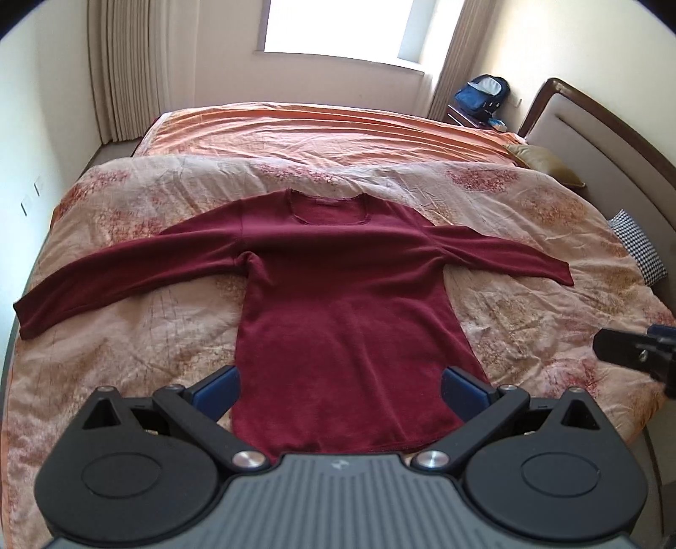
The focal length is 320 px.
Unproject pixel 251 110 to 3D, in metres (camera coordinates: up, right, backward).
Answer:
(0.809, -0.408, -1.186)

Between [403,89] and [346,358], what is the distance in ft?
9.06

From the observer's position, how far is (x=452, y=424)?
1.368ft

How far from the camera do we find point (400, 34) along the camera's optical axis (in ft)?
7.03

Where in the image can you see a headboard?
(600,139)

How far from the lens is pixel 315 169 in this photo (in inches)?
28.04

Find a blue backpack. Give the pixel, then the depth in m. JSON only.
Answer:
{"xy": [481, 95], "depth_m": 1.891}

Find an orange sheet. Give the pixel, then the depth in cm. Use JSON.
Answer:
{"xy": [320, 131], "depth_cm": 117.7}

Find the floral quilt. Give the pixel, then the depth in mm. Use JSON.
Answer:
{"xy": [528, 295], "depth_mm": 628}

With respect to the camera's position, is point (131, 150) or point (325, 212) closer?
point (325, 212)

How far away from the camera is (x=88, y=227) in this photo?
44.7cm

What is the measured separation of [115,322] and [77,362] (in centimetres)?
9.2

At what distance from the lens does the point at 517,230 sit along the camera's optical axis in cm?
77.1

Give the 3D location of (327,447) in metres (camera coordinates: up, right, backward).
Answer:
(-0.195, -0.021, -0.368)

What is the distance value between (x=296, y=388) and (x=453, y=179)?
29.53 inches

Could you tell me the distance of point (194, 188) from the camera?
57.4 centimetres

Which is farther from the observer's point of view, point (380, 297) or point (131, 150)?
point (131, 150)

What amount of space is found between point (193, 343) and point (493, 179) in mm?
916

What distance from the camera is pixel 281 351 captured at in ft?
1.46

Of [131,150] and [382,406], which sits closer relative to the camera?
[382,406]

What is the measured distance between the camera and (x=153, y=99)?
5.566 ft
